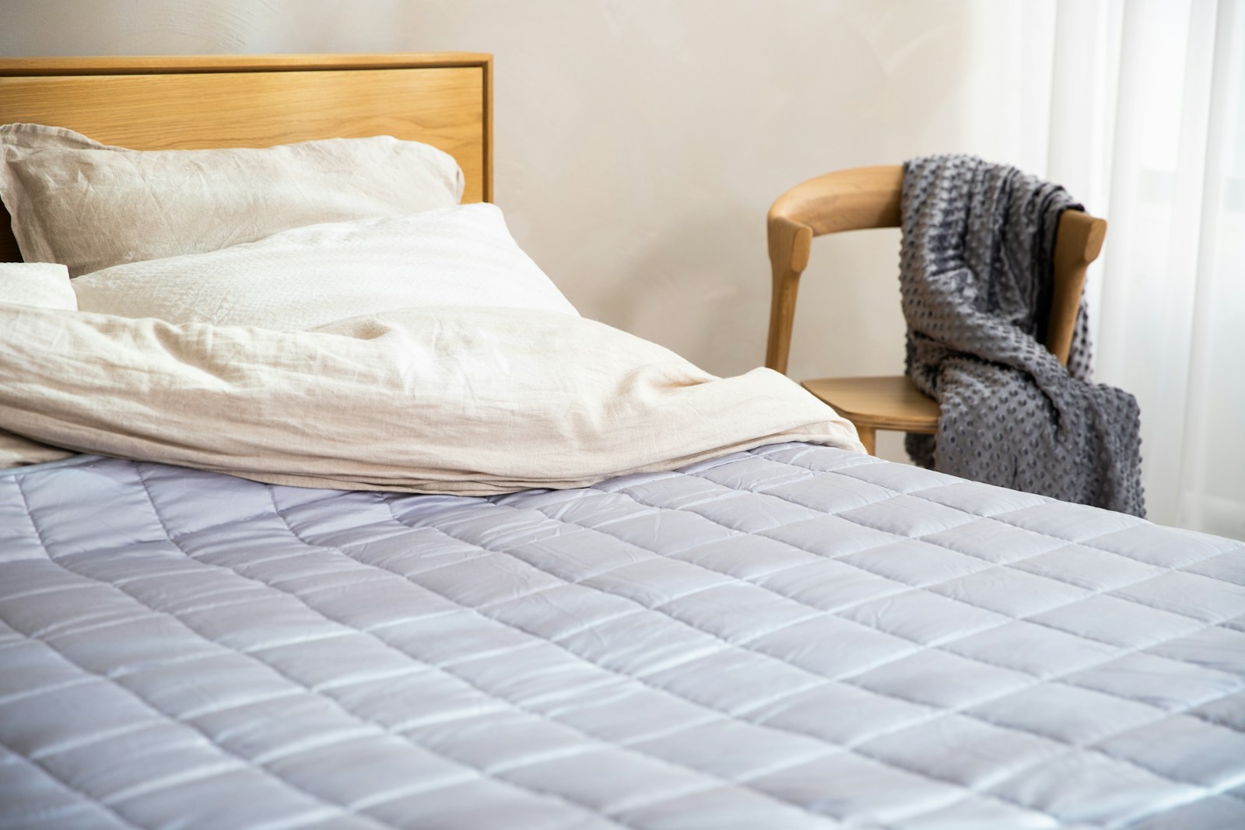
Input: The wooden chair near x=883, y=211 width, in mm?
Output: 500
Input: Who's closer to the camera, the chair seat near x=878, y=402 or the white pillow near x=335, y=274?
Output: white pillow
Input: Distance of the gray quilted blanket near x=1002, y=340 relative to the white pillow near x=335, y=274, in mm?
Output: 1106
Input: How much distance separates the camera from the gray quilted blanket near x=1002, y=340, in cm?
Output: 300.4
